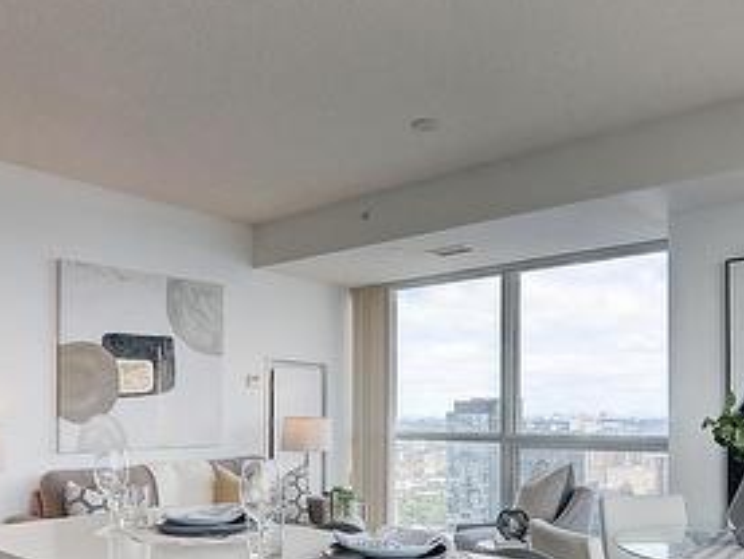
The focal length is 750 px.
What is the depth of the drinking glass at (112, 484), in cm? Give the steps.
Opposite edges: (111, 449), (111, 527)
Actual size ≈ 22.8 cm
Size in the image = 527 − 449 = 78 px
Distance from the camera = focal length × actual size / size in the image = 750 × 22.8 / 78 = 219.2 cm
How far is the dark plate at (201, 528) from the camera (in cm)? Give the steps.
Opposite edges: (156, 528), (245, 529)
Actual size ≈ 24.6 cm
Size in the image = √((245 − 156)² + (529 − 528)²) = 89 px
Distance from the camera = focal length × actual size / size in the image = 750 × 24.6 / 89 = 207.3 cm
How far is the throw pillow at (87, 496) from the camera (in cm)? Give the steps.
Opposite edges: (63, 498), (104, 498)
Actual size ≈ 23.8 cm
Size in the image = 104 − 63 = 41 px
Distance from the camera = focal length × actual size / size in the image = 750 × 23.8 / 41 = 435.4 cm
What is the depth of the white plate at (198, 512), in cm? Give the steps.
Opposite edges: (162, 520), (244, 510)
Actual size ≈ 23.9 cm
Size in the image = √((244 − 162)² + (520 − 510)²) = 83 px
Distance from the camera = focal length × actual size / size in the image = 750 × 23.9 / 83 = 216.0 cm
